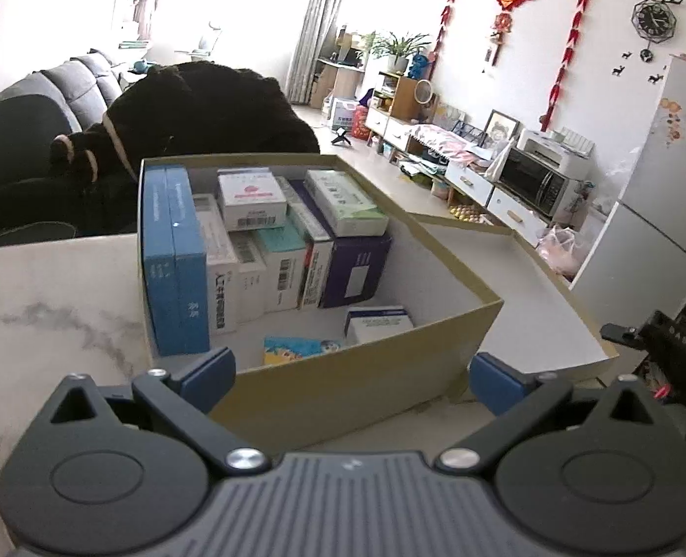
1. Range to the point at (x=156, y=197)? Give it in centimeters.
27.8
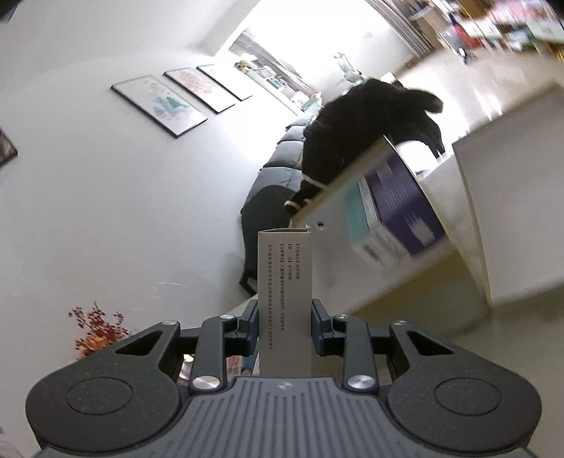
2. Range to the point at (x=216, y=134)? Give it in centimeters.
189.7
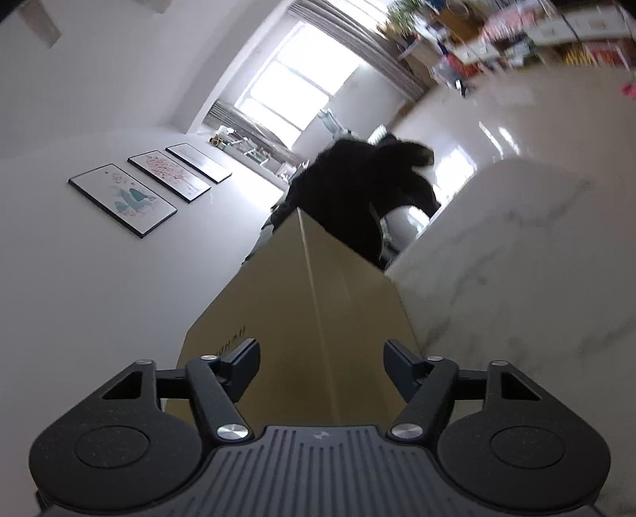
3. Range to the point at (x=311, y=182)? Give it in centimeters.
88.1
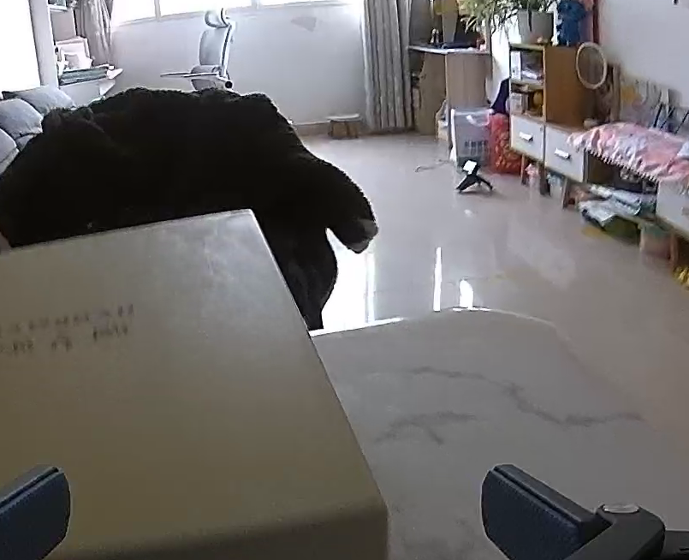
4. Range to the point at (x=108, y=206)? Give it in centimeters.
88.2
